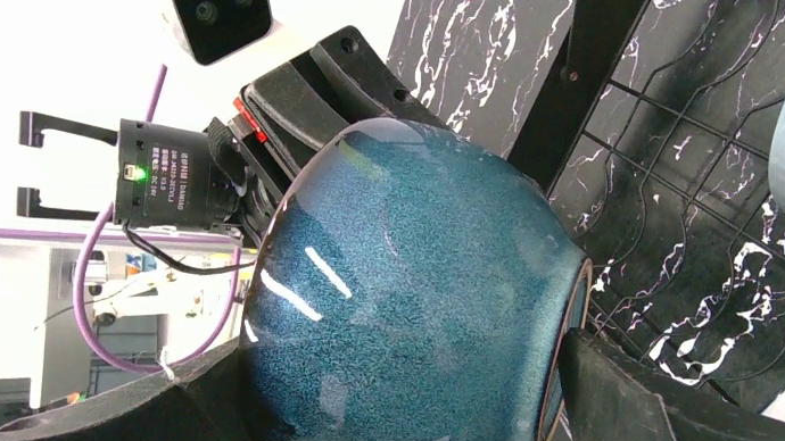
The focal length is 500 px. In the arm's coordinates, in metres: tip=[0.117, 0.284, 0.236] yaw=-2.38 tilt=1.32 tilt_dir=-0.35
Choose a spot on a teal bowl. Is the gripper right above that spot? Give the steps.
Teal bowl: at (418, 292)
Where the gripper would land: (778, 345)
Gap right in the image ~ 0.040 m, after correcting for the viewing angle (in raw pixels, the point is left of the landing spot)
Gap up in the image ~ 0.007 m
Image right, in the arm's axes = (cos(yaw), sin(yaw)) = (cos(-2.38), sin(-2.38)) = (-0.724, -0.690)
Image up, in the arm's axes = (-sin(yaw), cos(yaw)) = (0.690, -0.724)
Move = gap right * image right + gap up * image up = 0.040 * (-0.724, -0.690) + 0.007 * (0.690, -0.724) = (-0.024, -0.033) m
Target = tip + move = (0.117, 0.284) + (-0.024, -0.033) = (0.093, 0.251) m
Distance to move = sqrt((-0.024)**2 + (-0.033)**2) = 0.041 m
Lined up (within 0.02 m)? 0.041 >= 0.02, so no
